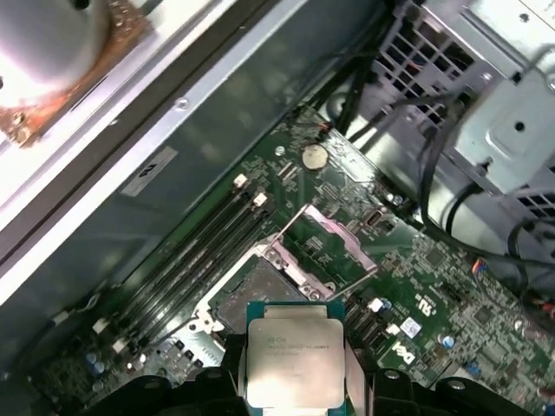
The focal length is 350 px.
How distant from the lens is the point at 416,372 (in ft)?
0.86

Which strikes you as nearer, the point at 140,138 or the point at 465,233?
the point at 140,138

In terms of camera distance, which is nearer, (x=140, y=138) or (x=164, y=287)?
(x=140, y=138)

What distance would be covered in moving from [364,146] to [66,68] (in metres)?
0.25

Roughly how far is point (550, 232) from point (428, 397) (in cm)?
25.1

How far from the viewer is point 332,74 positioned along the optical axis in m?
0.29

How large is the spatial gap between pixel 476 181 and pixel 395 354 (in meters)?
0.14

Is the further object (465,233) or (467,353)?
(465,233)

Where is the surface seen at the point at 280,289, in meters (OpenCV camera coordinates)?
(0.004, 0.060, 0.262)

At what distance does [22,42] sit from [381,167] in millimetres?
283

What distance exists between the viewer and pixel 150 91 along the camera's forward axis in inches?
4.85

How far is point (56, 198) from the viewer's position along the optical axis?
0.12 meters

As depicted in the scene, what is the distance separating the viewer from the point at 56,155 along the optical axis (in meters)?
0.29

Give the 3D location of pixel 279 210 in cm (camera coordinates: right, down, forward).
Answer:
(0.3, -0.1, 27.1)

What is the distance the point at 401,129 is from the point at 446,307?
14.9 centimetres

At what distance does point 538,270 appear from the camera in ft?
0.85

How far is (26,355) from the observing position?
0.694 feet

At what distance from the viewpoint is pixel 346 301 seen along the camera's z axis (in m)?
0.26

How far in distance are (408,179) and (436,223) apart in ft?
0.14

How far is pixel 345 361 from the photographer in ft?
0.49

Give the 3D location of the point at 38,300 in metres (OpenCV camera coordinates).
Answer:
(-0.124, 0.046, 0.178)

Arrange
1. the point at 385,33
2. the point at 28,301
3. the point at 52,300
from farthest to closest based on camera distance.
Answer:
the point at 385,33
the point at 52,300
the point at 28,301

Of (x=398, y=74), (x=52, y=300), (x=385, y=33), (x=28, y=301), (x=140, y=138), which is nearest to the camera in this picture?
(x=140, y=138)
